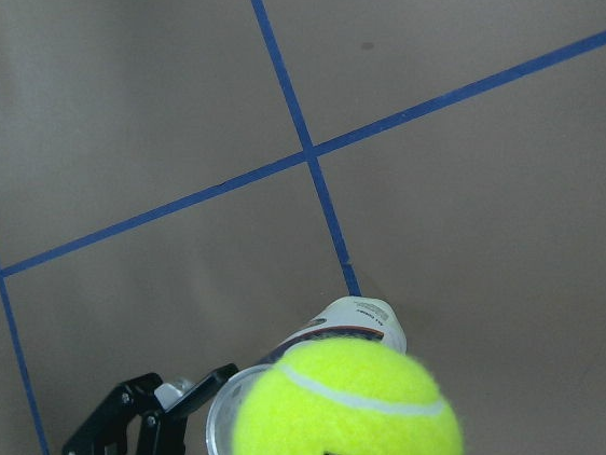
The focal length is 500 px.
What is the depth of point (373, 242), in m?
0.431
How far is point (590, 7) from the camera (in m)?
0.372
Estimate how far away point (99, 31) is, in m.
0.522
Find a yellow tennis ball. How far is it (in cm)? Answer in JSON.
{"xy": [347, 407], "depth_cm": 11.4}
